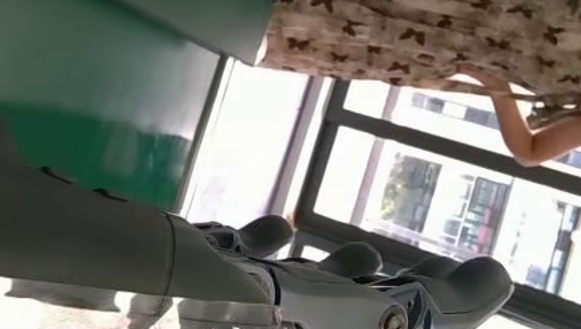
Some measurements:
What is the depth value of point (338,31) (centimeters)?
91.5 cm
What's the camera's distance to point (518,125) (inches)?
36.7 in
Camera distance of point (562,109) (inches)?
34.1 in
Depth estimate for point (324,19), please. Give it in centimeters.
91.2 cm
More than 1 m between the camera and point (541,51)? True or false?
false
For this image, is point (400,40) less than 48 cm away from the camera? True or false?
false
